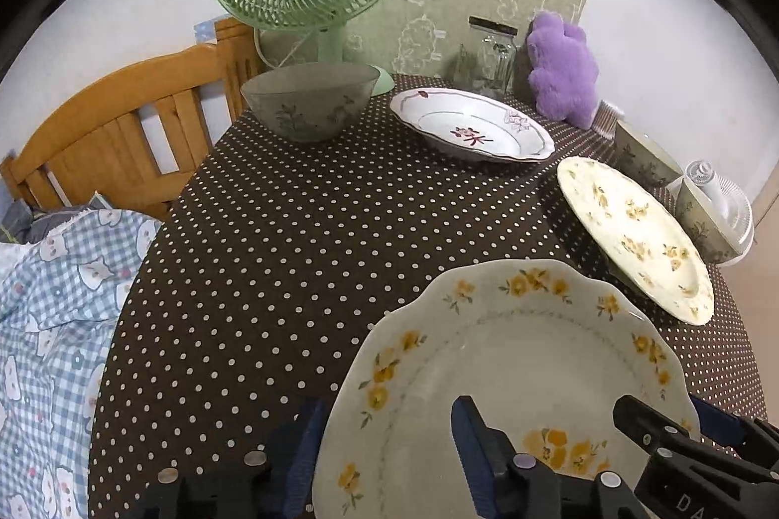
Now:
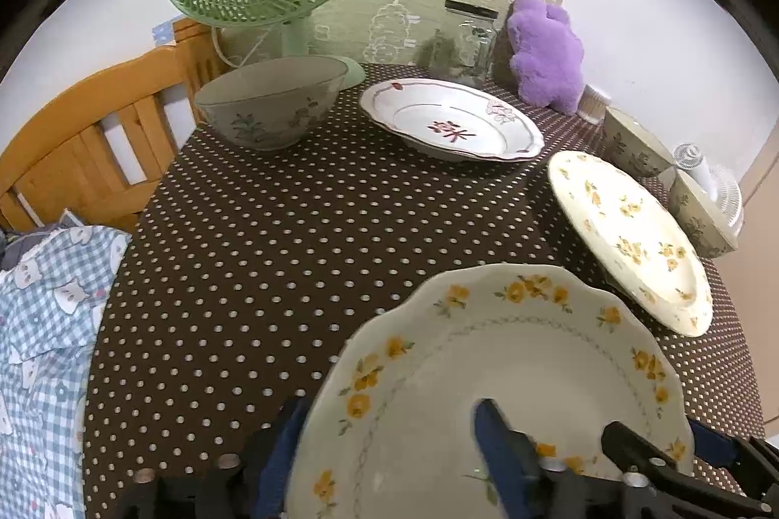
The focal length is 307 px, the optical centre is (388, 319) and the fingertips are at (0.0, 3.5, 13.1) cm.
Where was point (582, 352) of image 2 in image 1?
[583, 341]
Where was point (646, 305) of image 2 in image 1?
[647, 290]
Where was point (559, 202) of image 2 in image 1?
[567, 201]
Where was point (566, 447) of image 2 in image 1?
[573, 432]
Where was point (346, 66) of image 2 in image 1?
[378, 71]
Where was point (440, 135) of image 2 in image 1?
[461, 139]
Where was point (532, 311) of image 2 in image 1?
[534, 303]
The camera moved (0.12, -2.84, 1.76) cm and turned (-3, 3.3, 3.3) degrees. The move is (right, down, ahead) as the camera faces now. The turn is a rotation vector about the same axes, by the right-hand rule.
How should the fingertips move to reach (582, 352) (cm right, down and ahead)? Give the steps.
Same point in image 1: (583, 341)
Lens distortion: too large to triangulate
Depth ~ 14.1 cm
Right of the camera ~ 10.4 cm
Down from the camera ~ 1.7 cm
Offset = (right, down, depth) - fingertips = (10.4, 1.7, 14.1) - (0.0, 3.5, 13.1) = (10.4, -1.8, 1.0) cm
If I closed now, would that point be between the fingertips? no
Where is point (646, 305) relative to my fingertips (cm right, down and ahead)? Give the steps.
Same point in image 1: (647, 290)
Lens distortion: too large to triangulate
Depth ~ 14.3 cm
Right of the camera ~ 16.4 cm
Down from the camera ~ -0.9 cm
Offset = (right, down, depth) - fingertips = (16.4, -0.9, 14.3) - (0.0, 3.5, 13.1) = (16.4, -4.4, 1.2) cm
If I closed now, would that point be between the fingertips? no
